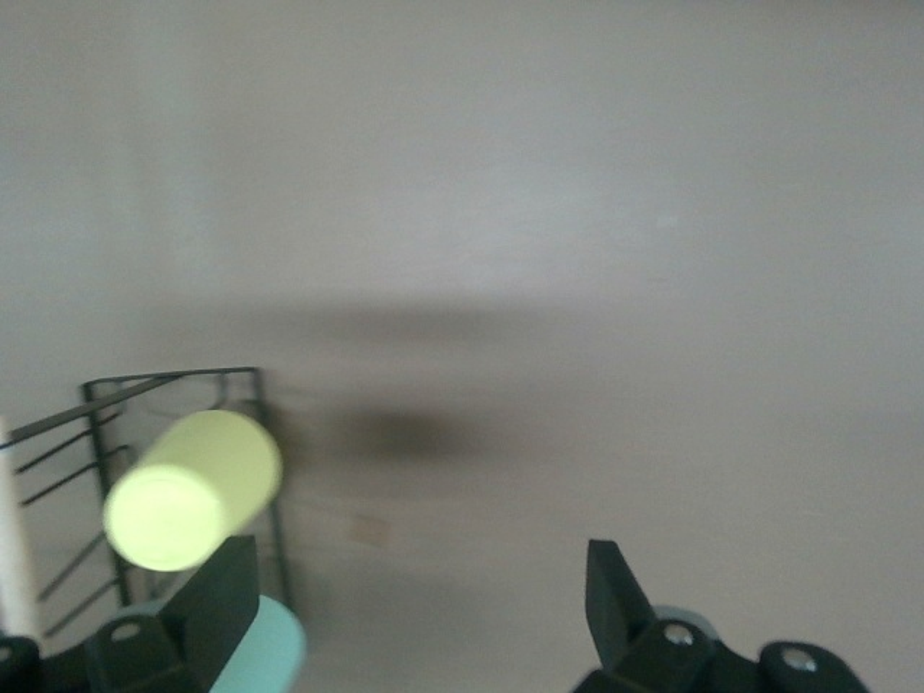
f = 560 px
In the photo, the rack at pixel [259, 390] is found to the left of the gripper.
Compared with the fingertips, the yellow cup at pixel [188, 493] sits off to the side by 13 centimetres to the left.
To bring the tool in line with the mint cup at pixel [276, 650], nudge it left.
The mint cup at pixel [276, 650] has a depth from the camera of 34 centimetres.
Pointing the TCP at the mint cup at pixel [276, 650] means moving it in the image down.
